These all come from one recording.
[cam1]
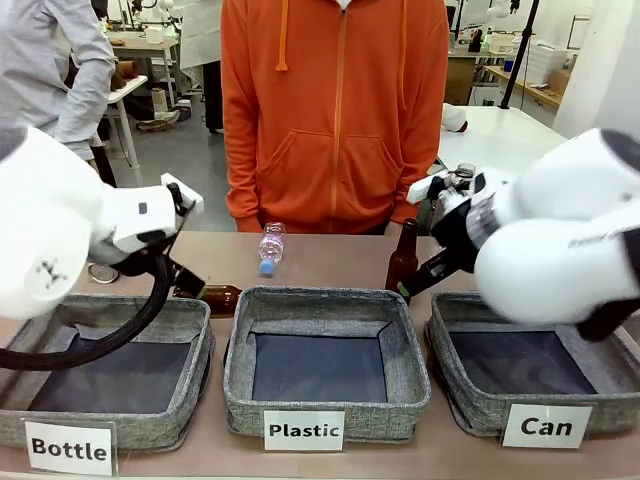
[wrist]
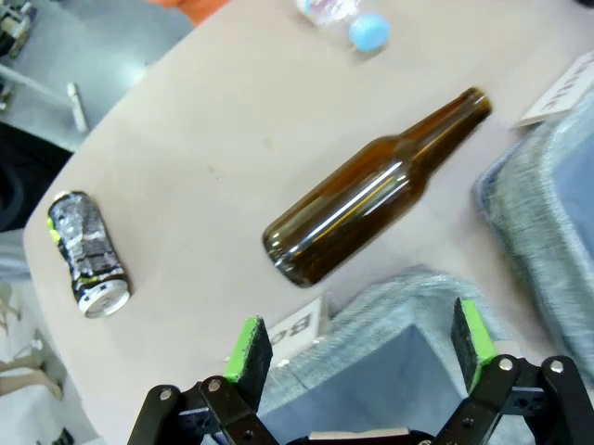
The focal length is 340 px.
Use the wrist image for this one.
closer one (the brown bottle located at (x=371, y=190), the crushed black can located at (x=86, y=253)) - The brown bottle
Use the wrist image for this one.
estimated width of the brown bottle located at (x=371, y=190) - 51 millimetres
